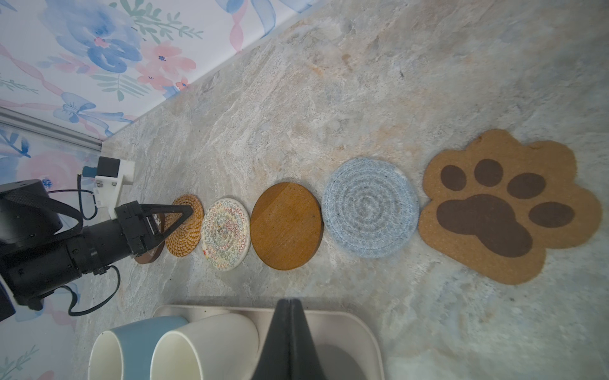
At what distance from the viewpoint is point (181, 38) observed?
40.3 centimetres

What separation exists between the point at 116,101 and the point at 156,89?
122 mm

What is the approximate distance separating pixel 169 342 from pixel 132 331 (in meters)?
0.090

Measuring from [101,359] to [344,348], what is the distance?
1.040 feet

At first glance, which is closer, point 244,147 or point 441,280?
point 441,280

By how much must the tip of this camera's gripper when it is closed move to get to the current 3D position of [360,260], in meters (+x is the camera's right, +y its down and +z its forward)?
(0.083, 0.024, 0.146)

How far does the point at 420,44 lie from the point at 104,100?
67.9 cm

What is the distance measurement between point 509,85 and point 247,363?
0.387 m

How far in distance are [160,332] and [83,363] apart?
0.397m

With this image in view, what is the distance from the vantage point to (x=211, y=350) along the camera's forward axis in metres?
0.209

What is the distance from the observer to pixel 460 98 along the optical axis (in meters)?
0.221

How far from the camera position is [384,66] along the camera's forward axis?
266 mm

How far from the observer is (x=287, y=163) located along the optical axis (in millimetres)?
311

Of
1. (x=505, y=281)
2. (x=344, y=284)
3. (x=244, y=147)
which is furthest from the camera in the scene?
(x=244, y=147)

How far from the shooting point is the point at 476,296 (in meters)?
0.189

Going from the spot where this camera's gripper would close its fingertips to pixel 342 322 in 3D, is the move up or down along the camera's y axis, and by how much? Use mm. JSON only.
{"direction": "down", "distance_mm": 85}

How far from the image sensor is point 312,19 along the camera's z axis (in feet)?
1.102

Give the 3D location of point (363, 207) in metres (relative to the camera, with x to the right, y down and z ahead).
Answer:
(0.085, 0.019, 0.243)

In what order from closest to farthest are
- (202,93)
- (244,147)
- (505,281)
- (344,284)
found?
(505,281) < (344,284) < (244,147) < (202,93)

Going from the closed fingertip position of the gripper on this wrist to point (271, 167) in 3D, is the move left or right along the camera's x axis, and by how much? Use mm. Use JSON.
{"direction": "left", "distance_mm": 23}

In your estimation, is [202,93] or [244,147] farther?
[202,93]

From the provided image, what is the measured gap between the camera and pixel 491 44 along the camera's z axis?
0.216 metres

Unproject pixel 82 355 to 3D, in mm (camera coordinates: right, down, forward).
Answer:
(-476, 361, 495)

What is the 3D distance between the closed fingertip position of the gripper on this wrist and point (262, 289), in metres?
0.218

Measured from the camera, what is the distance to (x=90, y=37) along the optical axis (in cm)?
38.9

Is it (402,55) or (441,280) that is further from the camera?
(402,55)

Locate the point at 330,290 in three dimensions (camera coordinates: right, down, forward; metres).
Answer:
(0.049, 0.110, 0.251)
